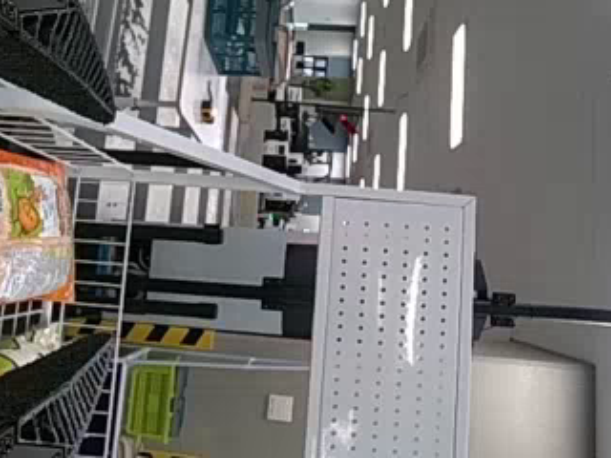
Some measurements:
the point at [474, 65] distance to camera: 3.8 metres
the point at [518, 256] camera distance: 2.8 metres
distance camera to the point at [596, 42]: 2.3 metres
the point at [520, 208] distance to camera: 2.9 metres
camera-to-point at [224, 260] distance: 2.2 metres
deeper object, the point at [581, 54] vs the point at [505, 268]: the point at [505, 268]
